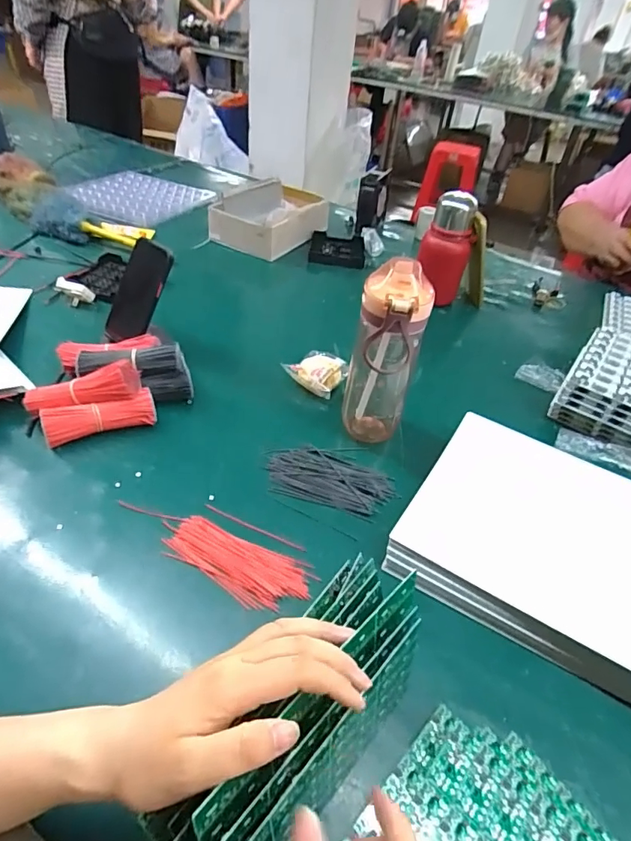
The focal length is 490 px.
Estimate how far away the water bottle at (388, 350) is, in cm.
54.9
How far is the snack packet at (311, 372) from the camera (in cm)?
68.1
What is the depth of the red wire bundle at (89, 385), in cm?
56.0
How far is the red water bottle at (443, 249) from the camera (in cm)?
84.4
